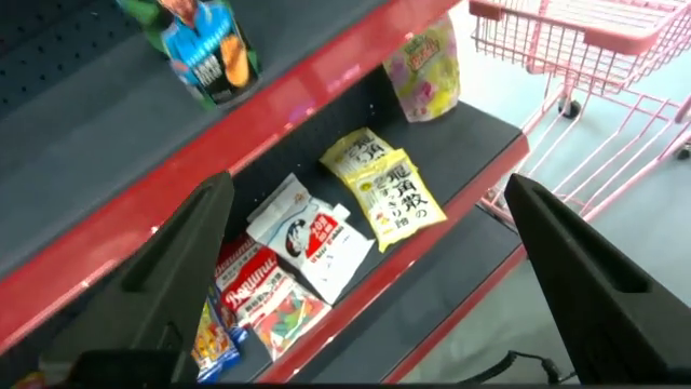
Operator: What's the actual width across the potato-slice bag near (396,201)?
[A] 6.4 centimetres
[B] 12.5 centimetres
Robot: [B] 12.5 centimetres
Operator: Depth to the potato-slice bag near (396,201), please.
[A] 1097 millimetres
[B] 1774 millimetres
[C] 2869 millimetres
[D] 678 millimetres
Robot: [D] 678 millimetres
